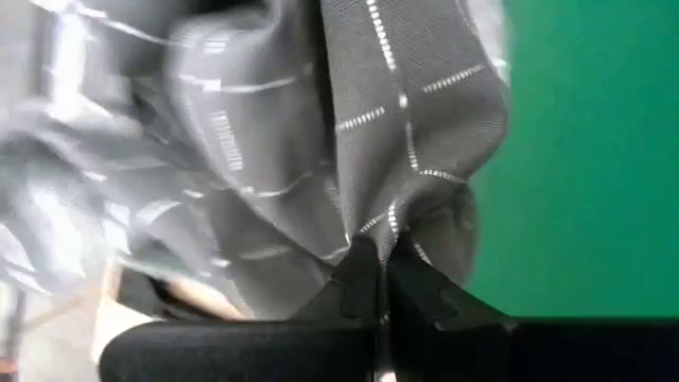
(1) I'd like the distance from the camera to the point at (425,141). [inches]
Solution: I'd say 4.2 inches.
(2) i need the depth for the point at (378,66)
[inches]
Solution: I'd estimate 4.0 inches.
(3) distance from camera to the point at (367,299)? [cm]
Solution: It's roughly 6.6 centimeters from the lens.
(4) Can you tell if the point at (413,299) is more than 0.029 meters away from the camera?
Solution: Yes
